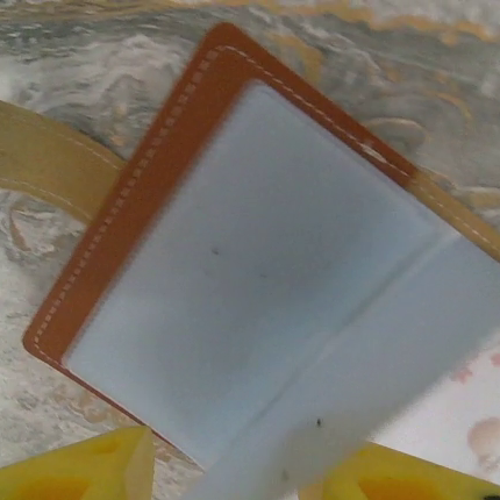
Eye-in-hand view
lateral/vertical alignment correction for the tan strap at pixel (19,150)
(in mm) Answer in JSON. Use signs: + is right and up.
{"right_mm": -49, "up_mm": 53}
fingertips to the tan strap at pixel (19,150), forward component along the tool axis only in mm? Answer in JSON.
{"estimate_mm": 42}
